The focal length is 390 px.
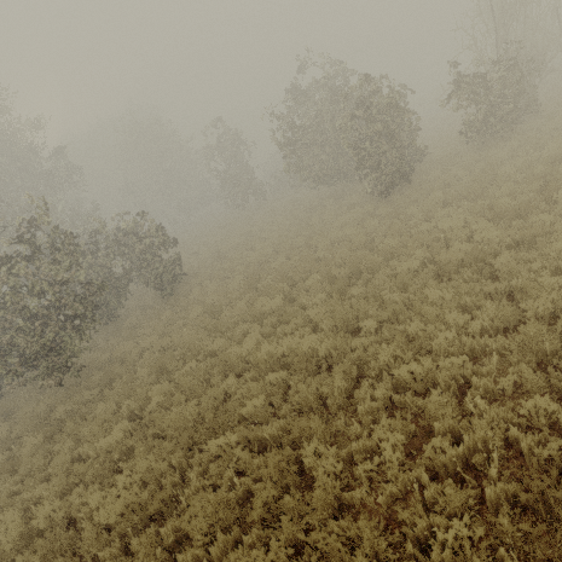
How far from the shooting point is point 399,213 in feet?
46.6

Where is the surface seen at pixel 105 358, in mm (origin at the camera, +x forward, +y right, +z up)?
(13966, -6320, -2832)

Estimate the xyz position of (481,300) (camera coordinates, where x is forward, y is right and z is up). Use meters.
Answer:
(7.38, 3.89, -0.39)

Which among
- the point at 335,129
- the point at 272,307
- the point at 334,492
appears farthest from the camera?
the point at 335,129

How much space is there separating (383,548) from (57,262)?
38.0 feet

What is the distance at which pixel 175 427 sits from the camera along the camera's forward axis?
7.71 metres

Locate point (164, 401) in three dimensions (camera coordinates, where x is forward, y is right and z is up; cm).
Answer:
(919, -279, -293)

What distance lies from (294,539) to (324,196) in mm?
21385

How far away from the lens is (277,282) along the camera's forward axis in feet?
41.3

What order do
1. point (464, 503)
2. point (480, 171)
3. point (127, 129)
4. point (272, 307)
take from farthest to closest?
point (127, 129) → point (480, 171) → point (272, 307) → point (464, 503)

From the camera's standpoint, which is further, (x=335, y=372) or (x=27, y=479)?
(x=27, y=479)

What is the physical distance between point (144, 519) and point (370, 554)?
4.01 m

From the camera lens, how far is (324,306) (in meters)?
10.2

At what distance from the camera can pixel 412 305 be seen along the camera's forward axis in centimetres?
869

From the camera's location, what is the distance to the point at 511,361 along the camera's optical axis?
18.7 feet

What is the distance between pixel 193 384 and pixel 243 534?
4597mm

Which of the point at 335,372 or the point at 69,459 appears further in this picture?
the point at 69,459

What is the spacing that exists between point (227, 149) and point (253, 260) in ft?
57.9

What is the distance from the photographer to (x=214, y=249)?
25.0 m

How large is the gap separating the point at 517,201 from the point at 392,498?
377 inches

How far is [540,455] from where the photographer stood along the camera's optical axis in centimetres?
395

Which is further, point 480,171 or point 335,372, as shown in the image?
point 480,171

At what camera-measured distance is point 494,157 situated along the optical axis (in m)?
15.0
